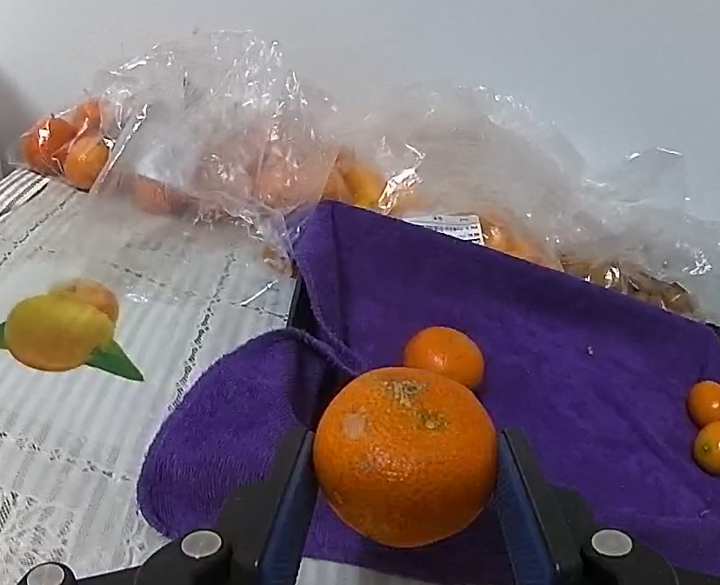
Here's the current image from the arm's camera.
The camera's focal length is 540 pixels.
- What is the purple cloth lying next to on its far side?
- It is next to clear plastic bags with fruit inside.
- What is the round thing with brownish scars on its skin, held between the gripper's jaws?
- An orange or mandarin.
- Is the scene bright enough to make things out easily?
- Yes, it's well lit.
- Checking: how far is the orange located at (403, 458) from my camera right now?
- 98 mm.
